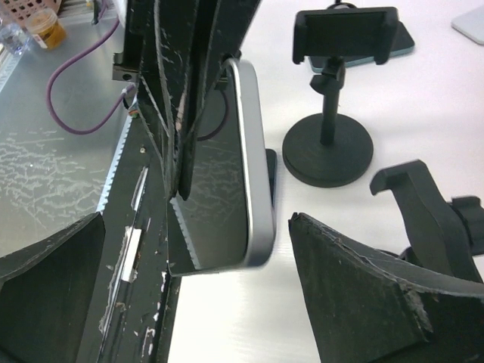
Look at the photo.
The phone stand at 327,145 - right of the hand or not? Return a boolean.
True
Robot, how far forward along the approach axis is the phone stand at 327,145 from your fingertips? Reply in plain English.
21.7 cm or so.
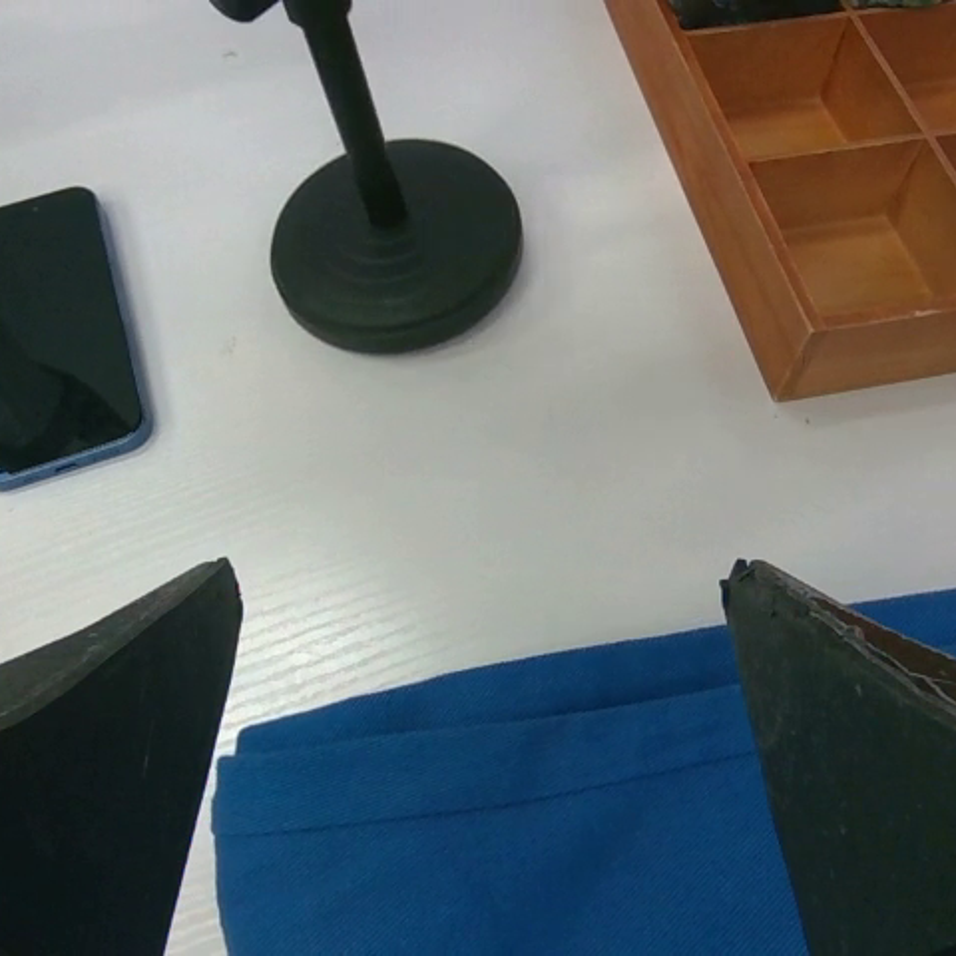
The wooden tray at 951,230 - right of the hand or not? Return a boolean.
True
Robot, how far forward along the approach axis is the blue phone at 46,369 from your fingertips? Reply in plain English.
18.0 cm or so.
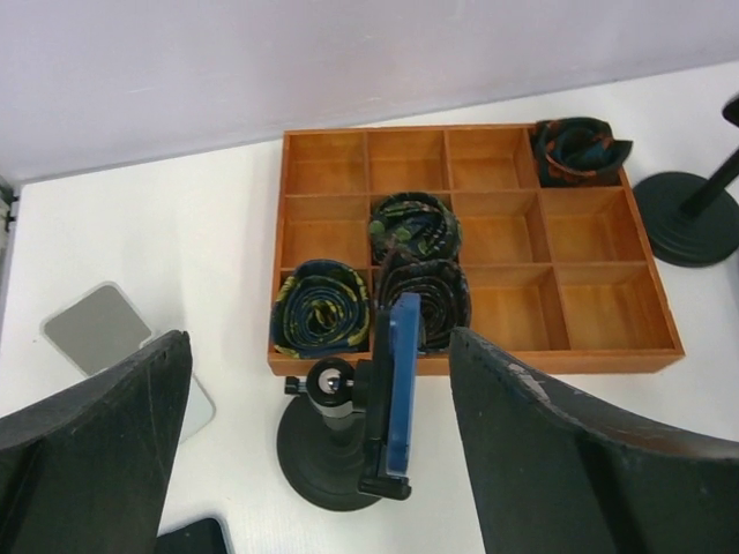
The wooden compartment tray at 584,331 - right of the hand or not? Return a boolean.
True
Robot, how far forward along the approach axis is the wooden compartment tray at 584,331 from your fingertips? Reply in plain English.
17.5 cm or so.
